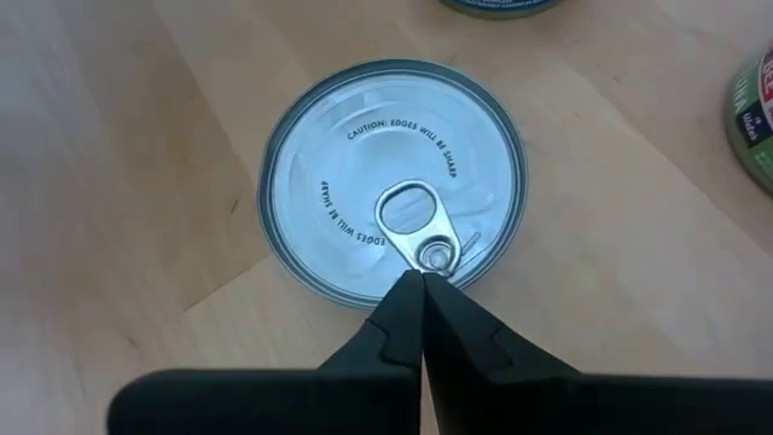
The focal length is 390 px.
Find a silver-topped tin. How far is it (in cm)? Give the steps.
Location: (393, 169)
Edges: (258, 208), (523, 152)
Span in pixels = √((523 - 258)² + (208 - 152)²) = 271 px
Physical span ≈ 9.0 cm
Distance = focal length × physical span / span in pixels = 390 × 9.0 / 271 = 13.0 cm
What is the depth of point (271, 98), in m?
0.167
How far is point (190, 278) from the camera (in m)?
0.149
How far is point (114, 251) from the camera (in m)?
0.156
